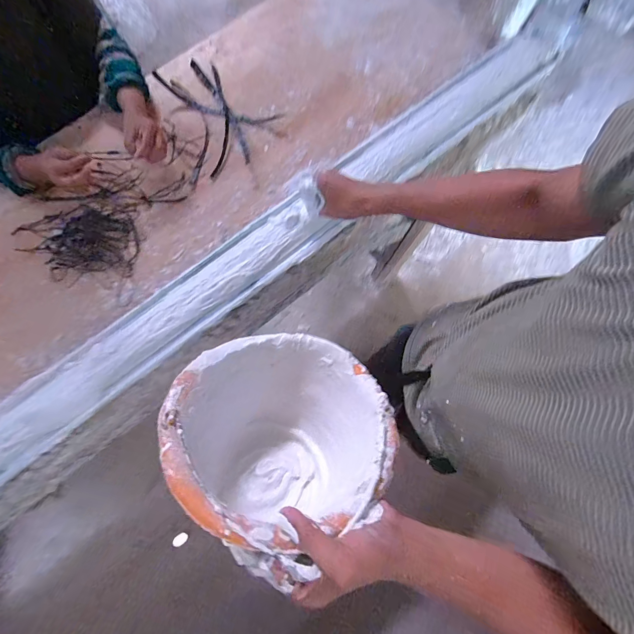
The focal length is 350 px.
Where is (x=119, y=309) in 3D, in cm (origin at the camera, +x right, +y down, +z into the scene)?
(-38.5, -1.4, 67.3)

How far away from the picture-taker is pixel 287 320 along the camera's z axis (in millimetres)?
1513

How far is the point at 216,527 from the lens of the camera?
0.932ft

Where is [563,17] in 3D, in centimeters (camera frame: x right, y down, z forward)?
(125.8, -152.8, 175.9)

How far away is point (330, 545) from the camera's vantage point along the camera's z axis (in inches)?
10.92

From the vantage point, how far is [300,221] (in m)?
0.653

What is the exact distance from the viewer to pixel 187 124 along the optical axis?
761mm

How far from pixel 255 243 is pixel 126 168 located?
0.350m

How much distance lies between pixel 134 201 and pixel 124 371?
0.358m

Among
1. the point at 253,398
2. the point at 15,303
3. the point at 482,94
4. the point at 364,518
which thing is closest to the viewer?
the point at 364,518

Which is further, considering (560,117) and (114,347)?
(560,117)

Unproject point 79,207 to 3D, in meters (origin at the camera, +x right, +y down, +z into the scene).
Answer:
(-0.483, -0.222, 0.702)

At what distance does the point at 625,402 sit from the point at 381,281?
1340 millimetres

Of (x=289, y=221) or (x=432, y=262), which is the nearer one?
(x=289, y=221)

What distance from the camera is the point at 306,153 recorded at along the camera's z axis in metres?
0.760

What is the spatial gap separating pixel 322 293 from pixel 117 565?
143.7 centimetres

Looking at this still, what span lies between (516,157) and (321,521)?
6.023ft

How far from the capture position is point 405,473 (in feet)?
2.625

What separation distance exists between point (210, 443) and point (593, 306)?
442mm

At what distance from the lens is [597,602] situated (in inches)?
9.38

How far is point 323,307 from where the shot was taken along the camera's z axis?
1525 millimetres

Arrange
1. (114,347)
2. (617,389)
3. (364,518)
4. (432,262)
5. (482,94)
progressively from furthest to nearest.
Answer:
(432,262)
(482,94)
(114,347)
(364,518)
(617,389)

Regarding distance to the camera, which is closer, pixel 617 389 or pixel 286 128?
pixel 617 389
